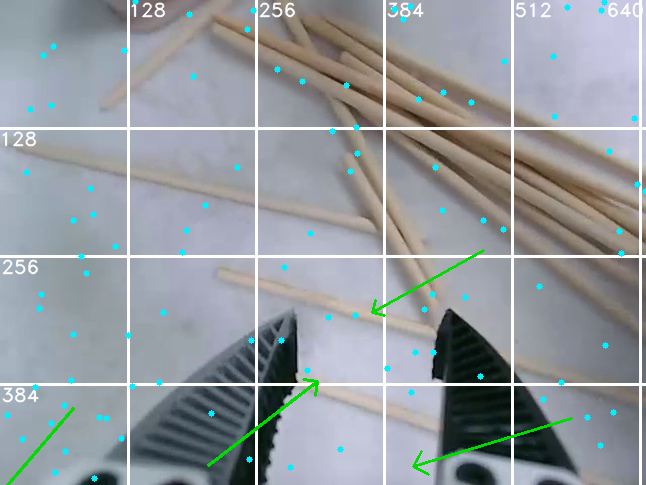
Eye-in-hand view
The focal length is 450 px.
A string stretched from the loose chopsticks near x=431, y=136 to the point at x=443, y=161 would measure 1.2 cm.
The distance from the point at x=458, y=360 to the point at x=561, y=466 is 3.3 cm.
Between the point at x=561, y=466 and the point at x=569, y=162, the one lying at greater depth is the point at x=569, y=162.
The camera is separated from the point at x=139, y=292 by 21.7 cm.
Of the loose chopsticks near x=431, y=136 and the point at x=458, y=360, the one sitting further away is the loose chopsticks near x=431, y=136.
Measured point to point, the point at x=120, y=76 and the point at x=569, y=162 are 20.0 cm apart.
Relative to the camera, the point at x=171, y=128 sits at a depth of 20.8 cm.
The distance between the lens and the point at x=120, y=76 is 21.0 cm.
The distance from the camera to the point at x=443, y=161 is 19.5 cm.
